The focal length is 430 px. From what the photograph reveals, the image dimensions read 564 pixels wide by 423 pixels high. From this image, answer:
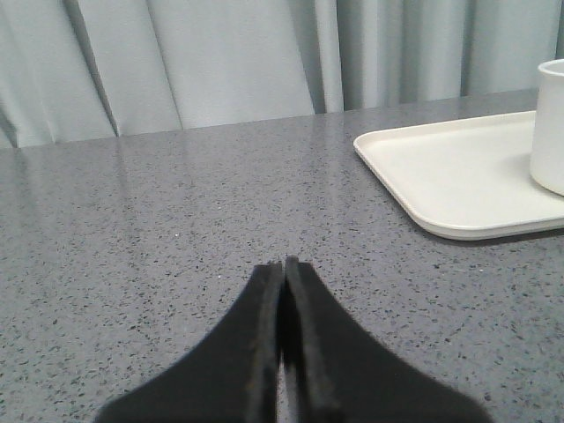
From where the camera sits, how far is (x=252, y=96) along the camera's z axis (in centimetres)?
58.6

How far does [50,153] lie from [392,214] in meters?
0.446

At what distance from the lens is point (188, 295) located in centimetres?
25.3

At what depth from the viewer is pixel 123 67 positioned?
54.9cm

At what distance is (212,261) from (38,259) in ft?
0.427

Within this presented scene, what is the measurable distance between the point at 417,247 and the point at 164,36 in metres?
0.419

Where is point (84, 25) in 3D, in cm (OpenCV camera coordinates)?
(-24.0, -20.2, 52.7)

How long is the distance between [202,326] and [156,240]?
4.32 inches

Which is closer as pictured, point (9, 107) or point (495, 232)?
point (495, 232)

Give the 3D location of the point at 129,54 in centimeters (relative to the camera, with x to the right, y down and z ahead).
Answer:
(-19.0, -17.2, 54.2)

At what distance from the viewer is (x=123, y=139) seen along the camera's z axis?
0.584 m

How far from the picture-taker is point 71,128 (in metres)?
0.578

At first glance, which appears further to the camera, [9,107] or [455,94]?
[455,94]

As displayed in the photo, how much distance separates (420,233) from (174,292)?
0.164m

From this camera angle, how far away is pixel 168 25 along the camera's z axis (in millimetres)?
535

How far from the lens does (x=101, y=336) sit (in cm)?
22.9

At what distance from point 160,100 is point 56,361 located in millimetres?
416

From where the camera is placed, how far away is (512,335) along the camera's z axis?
202 millimetres

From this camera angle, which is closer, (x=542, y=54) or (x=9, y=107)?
(x=9, y=107)

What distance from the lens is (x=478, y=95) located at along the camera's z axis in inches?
24.21

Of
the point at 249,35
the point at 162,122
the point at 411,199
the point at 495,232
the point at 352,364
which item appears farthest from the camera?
the point at 162,122

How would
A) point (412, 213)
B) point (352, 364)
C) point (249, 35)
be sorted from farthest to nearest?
point (249, 35)
point (412, 213)
point (352, 364)

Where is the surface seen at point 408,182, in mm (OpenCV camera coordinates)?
(106, -8, 365)
